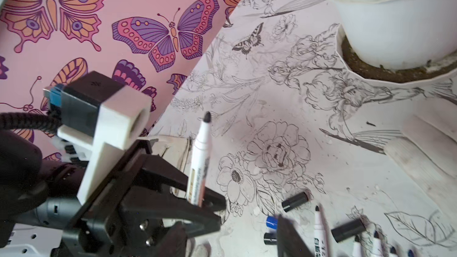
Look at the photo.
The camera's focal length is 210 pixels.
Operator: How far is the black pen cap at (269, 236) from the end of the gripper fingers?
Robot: 21.8 cm
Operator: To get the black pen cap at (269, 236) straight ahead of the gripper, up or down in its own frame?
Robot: down
